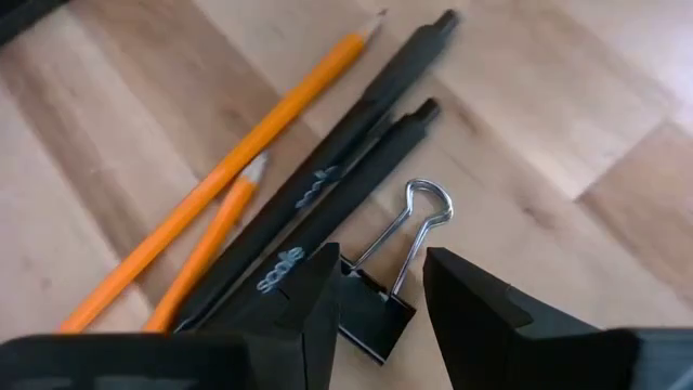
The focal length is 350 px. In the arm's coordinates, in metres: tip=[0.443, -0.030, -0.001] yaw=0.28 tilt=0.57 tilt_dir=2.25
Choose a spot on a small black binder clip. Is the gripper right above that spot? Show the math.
Small black binder clip: at (374, 317)
Where the gripper would land: (389, 255)
Gap right in the picture ~ -0.005 m
Gap up in the picture ~ -0.019 m
Picture right, in the arm's axes = (cos(yaw), sin(yaw)) = (cos(0.28), sin(0.28)) = (0.961, 0.276)
Picture up, in the arm's axes = (-sin(yaw), cos(yaw)) = (-0.276, 0.961)
Move = gap right * picture right + gap up * picture up = -0.005 * (0.961, 0.276) + (-0.019) * (-0.276, 0.961) = (0.000, -0.020) m
Goal = tip + move = (0.443, -0.030) + (0.000, -0.020) = (0.443, -0.050) m
Length of the move = sqrt(0.000**2 + (-0.020)**2) = 0.02000 m
Lined up (within 0.02 m)? 0.02000 >= 0.02, so no
